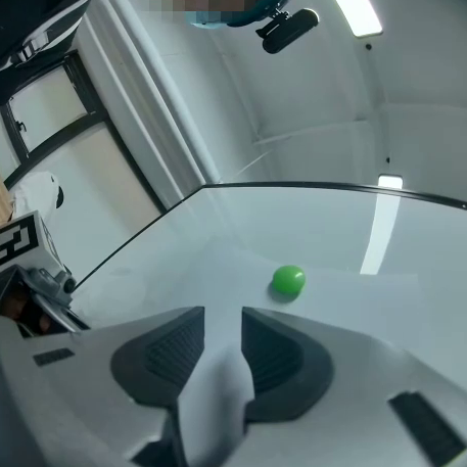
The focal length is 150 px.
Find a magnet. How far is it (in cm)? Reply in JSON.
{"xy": [289, 280], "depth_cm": 12.5}
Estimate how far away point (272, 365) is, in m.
0.07
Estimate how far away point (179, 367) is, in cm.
6.5
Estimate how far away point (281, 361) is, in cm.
6.3
